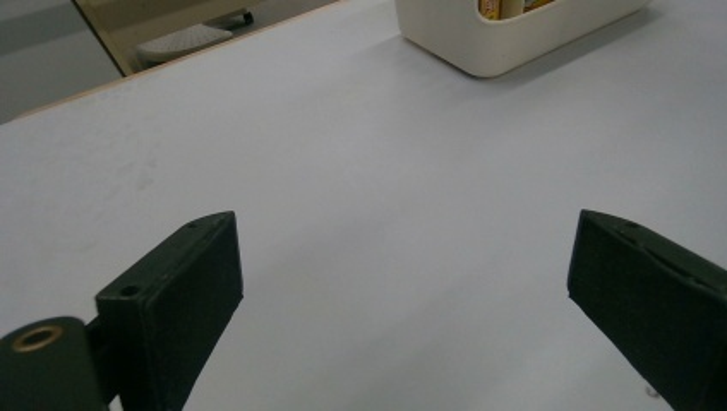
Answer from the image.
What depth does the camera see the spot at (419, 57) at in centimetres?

33.5

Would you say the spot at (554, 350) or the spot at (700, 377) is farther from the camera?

spot at (554, 350)

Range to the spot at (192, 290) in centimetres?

7.1

